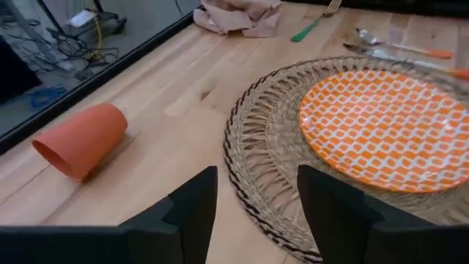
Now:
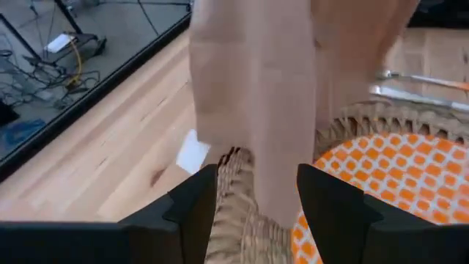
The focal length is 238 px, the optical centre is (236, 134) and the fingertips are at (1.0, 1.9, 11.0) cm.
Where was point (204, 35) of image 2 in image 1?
out of view
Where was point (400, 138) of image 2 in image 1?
[374, 74]
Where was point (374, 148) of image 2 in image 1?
[357, 79]
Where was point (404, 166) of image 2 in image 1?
[374, 90]
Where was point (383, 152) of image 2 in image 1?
[362, 82]
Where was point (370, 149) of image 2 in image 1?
[354, 80]
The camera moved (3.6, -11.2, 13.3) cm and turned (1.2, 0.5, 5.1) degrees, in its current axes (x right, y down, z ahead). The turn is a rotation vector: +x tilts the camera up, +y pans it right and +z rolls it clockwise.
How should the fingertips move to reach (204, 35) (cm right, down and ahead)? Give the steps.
Match in image 1: out of view, so can't triangulate
Depth by eye ~ 17.3 cm
Right of the camera = (x - centre x) * depth / focal length = (204 - 236) * 17.3 / 238 = -2.3 cm
Down from the camera = (y - centre y) * depth / focal length = (35 - 134) * 17.3 / 238 = -7.2 cm
Offset = (right, down, depth) - fingertips = (-2.3, -7.2, 17.3) - (1.0, 1.9, 11.0) = (-3.3, -9.1, 6.3) cm
Between the fingers? no
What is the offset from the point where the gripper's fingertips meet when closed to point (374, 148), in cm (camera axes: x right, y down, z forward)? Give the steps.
Match in image 1: (357, 79)
Lens distortion: small
Without the rotation = (357, 79) rotated by (-1.2, -0.5, -5.1) degrees = (349, 74)
Disparity in y = 74 - 148 = -74 px
Pixels from centre = 74 - 134 = -60 px
Depth = (focal length * move down - pixels from centre * move ahead) / disparity = (238 * (-11.2) - (-60) * 13.3) / (-74) = (-2665.6 - (-798)) / (-74) = -1867.6 / (-74) = 25.2 cm
Right of the camera ~ 14.8 cm
Down from the camera ~ 1.5 cm
Offset = (right, down, depth) - fingertips = (14.8, 1.5, 25.2) - (1.0, 1.9, 11.0) = (13.8, -0.4, 14.2) cm
Between the fingers? no
